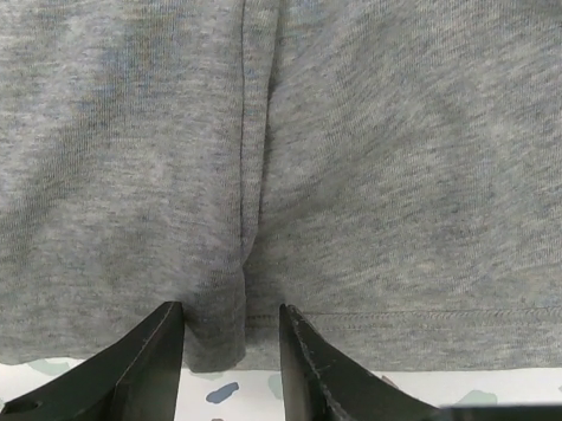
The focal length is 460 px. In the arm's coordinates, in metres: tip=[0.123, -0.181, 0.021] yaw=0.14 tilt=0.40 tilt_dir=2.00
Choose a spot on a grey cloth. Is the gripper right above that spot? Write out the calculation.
Grey cloth: pixel (372, 140)
Spot straight below the gripper: (230, 310)
Offset right in the image ≈ 0.039 m
Offset up in the image ≈ 0.056 m
Image right, in the arm's axes = (cos(yaw), sin(yaw)) = (cos(0.14), sin(0.14)) = (0.990, 0.140)
Image up, in the arm's axes = (-sin(yaw), cos(yaw)) = (-0.140, 0.990)
Move = offset right × image right + offset up × image up = 0.039 × (0.990, 0.140) + 0.056 × (-0.140, 0.990) = (0.031, 0.061) m
Goal = tip + move = (0.123, -0.181) + (0.031, 0.061) = (0.154, -0.120) m
Length of the move = √(0.031² + 0.061²) = 0.068 m
Lined up (within 0.02 m)? 0.068 ≥ 0.02, so no
